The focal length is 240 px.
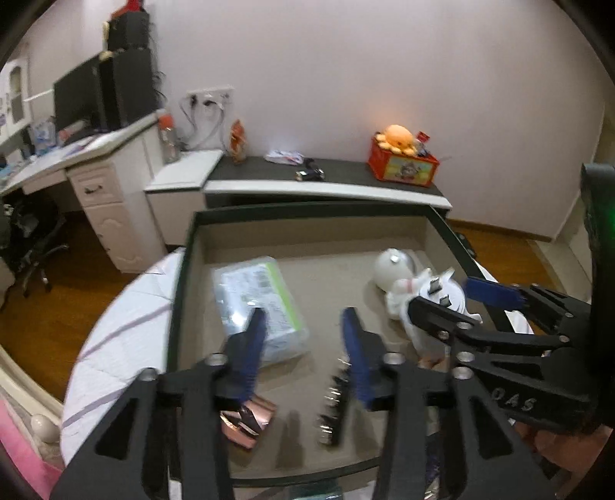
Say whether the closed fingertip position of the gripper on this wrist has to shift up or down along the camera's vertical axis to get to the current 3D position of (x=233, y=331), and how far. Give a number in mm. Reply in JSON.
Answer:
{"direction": "down", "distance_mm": 23}

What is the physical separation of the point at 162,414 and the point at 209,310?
0.521 ft

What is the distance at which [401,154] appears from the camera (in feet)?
3.183

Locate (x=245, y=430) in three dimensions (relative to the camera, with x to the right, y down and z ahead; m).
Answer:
(-0.033, 0.103, 0.107)

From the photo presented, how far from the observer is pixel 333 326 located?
20.8 centimetres

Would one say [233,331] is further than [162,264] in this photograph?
No

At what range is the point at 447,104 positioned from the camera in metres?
0.955

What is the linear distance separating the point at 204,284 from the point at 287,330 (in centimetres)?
10.7

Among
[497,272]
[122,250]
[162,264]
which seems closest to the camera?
[162,264]

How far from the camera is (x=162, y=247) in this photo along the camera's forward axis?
1.097m

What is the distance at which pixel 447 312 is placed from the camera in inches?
4.31

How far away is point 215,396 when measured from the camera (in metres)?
0.063

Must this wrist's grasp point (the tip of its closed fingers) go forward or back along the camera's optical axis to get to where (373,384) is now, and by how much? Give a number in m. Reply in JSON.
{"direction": "back", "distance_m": 0.062}

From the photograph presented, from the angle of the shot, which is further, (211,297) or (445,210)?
(445,210)

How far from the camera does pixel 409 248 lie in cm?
28.6

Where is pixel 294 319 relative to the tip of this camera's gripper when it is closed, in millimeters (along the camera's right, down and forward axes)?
(-5, 15, 44)

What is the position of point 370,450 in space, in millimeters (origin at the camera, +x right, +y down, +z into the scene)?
(52, 149, 127)

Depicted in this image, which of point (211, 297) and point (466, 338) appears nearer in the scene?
point (466, 338)

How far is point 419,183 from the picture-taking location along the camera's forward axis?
1.091 metres

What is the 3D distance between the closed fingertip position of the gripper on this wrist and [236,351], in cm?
5.3

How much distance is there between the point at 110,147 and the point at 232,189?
0.551 m

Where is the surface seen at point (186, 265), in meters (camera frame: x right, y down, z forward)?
(-0.099, 0.011, 0.186)

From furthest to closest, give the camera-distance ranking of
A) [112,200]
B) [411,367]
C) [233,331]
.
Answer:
[112,200] > [233,331] > [411,367]

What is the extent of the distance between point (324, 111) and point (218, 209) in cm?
107.6

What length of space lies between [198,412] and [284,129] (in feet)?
4.132

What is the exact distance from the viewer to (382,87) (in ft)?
3.069

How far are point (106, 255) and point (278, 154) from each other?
124.1 centimetres
